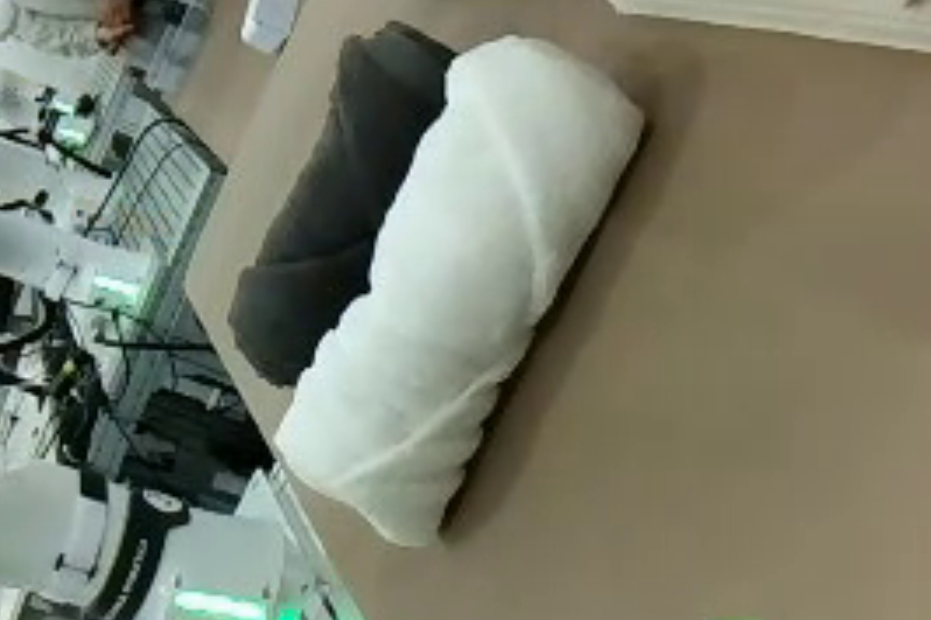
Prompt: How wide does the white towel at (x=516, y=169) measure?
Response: 7.3 cm

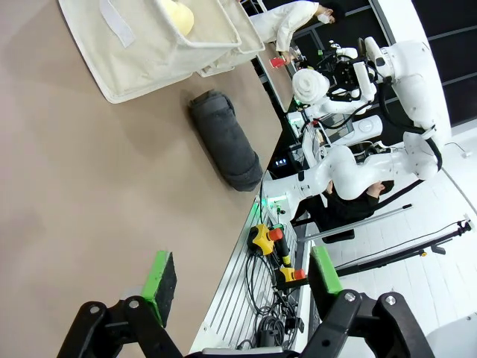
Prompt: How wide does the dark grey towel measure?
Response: 7.6 cm

